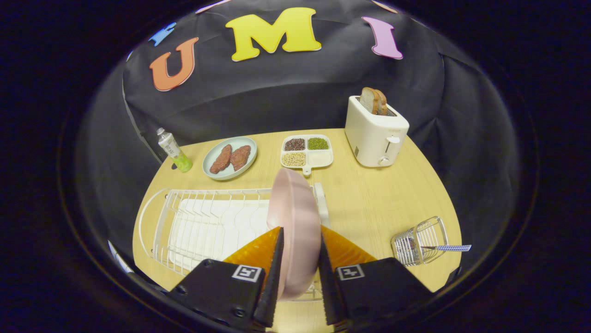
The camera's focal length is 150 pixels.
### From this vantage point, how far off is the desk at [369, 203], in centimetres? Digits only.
32

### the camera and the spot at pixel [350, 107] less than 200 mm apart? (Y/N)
N

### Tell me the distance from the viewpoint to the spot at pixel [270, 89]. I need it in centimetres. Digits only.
47

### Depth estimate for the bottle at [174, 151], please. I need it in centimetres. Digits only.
36

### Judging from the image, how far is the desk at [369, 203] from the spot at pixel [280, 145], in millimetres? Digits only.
365

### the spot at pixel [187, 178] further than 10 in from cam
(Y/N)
Y

